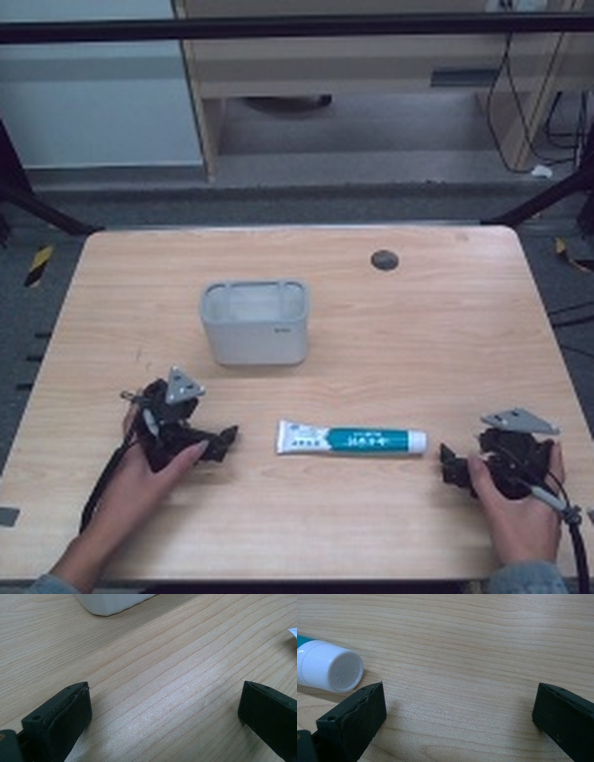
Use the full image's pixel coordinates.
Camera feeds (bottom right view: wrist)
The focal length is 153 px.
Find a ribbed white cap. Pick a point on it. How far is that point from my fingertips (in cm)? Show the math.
Where the fingertips would meet: pixel (457, 686), depth ≈ 11.2 cm
Ribbed white cap: pixel (330, 667), depth ≈ 8.4 cm
Ahead = object depth - fingertip depth = 8.4 - 11.2 = -2.8 cm
Right of the fingertips ≈ -7.3 cm
Down from the fingertips ≈ -1.3 cm
Straight-line distance = sqrt(ahead^2 + right^2 + down^2) = sqrt((-2.8)^2 + (-7.3)^2 + (-1.3)^2) = 7.9 cm
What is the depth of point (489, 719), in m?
0.099
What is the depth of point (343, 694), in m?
0.104
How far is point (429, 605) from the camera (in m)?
0.143
